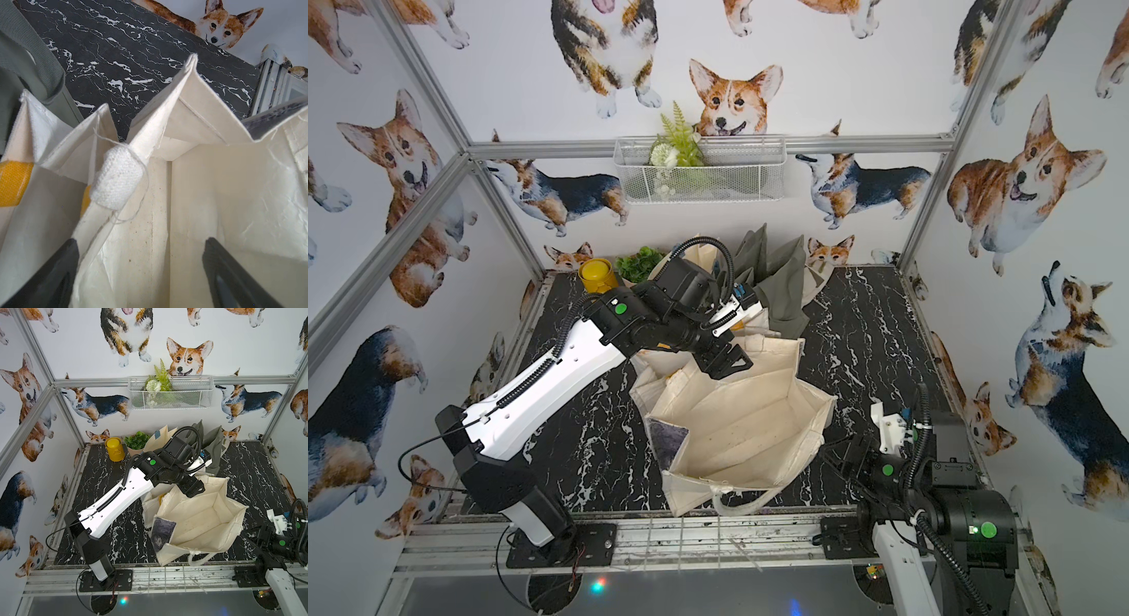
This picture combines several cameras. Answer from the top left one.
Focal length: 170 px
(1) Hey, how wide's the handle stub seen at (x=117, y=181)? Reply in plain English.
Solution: Around 2.6 centimetres across.
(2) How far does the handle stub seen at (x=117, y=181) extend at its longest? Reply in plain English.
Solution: It measures roughly 3.7 centimetres.
